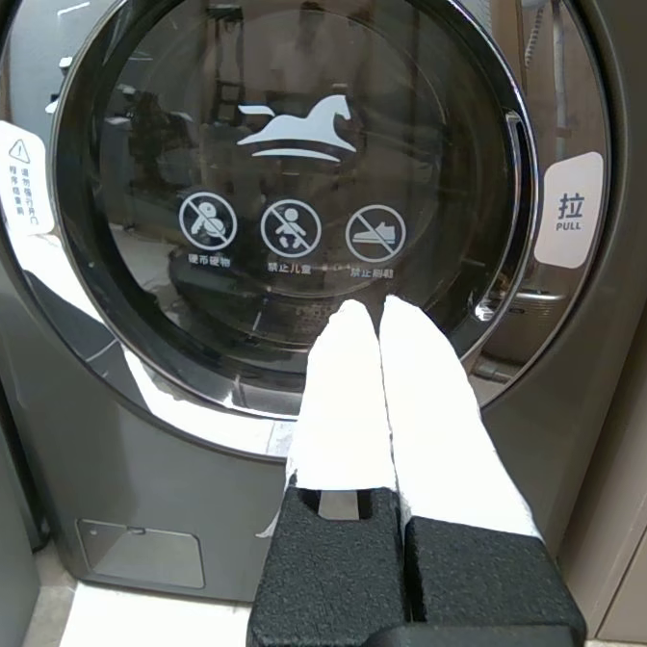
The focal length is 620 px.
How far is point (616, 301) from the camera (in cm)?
57.8
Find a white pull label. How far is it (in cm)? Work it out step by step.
Pixel: (577, 174)
Edge pixels: (562, 267), (577, 156)
Size in the image = √((577 - 562)² + (267 - 156)²) = 112 px
Real size ≈ 9.4 cm
Depth = focal length × real size / size in the image = 620 × 9.4 / 112 = 52.0 cm
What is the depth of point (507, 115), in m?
0.49
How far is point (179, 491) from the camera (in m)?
0.75
